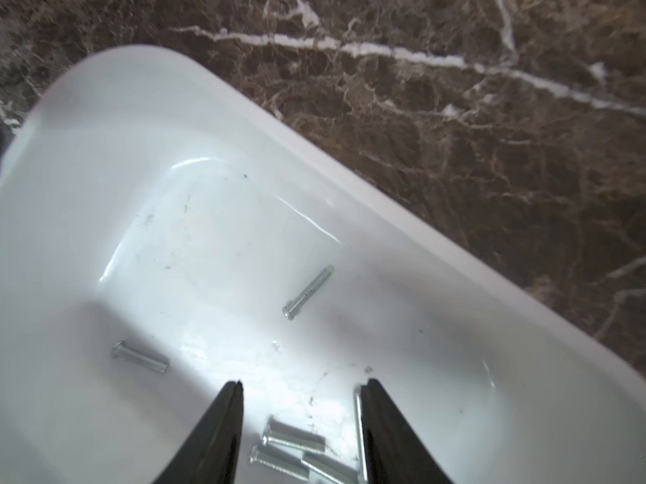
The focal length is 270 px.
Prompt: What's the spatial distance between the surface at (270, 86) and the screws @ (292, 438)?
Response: 183 millimetres

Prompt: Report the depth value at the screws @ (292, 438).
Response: 144 millimetres

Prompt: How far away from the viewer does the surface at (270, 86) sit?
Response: 156 millimetres

